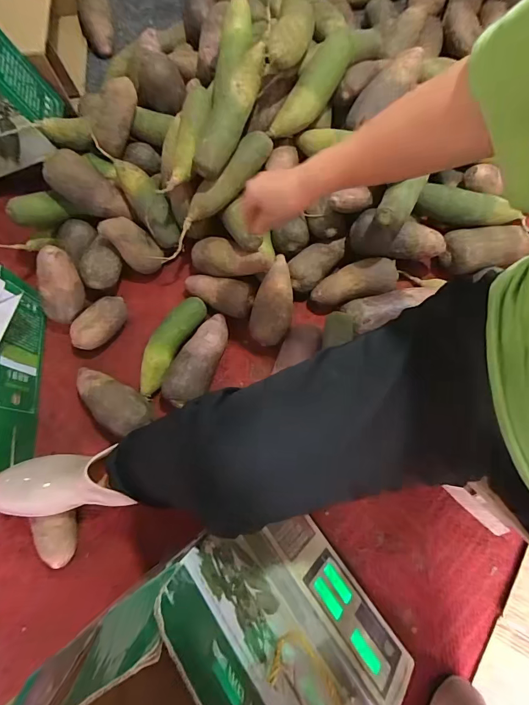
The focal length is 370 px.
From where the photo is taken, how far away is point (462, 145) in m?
0.333

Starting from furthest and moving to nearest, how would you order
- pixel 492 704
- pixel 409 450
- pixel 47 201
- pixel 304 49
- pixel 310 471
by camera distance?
pixel 47 201, pixel 304 49, pixel 492 704, pixel 409 450, pixel 310 471

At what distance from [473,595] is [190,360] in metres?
0.599

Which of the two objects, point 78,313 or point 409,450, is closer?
point 409,450

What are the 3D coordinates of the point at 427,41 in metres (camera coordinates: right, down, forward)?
(0.359, -0.685, 0.828)

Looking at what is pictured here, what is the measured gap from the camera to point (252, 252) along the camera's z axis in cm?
65.4

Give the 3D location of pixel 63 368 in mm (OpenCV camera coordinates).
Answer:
(-388, 31, 717)

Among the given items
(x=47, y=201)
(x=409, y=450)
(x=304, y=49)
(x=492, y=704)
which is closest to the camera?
(x=409, y=450)

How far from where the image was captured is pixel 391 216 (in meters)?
0.573

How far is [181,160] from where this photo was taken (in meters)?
0.603

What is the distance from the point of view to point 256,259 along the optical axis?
2.115 feet

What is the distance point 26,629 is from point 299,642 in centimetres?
47.4

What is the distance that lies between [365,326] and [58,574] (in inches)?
25.96

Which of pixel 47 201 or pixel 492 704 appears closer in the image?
pixel 492 704

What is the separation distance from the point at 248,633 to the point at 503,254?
0.706 m

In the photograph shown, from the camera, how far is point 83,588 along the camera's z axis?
0.603 meters

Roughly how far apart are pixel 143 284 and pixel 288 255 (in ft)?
0.965

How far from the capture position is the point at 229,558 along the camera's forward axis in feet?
1.308

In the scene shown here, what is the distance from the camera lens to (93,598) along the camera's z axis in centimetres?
59.8

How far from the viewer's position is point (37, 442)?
26.17 inches

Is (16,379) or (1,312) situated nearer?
(1,312)

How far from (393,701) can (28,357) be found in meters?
0.774

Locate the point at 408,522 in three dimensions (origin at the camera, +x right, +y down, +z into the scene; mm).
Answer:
(243, 287, 628)
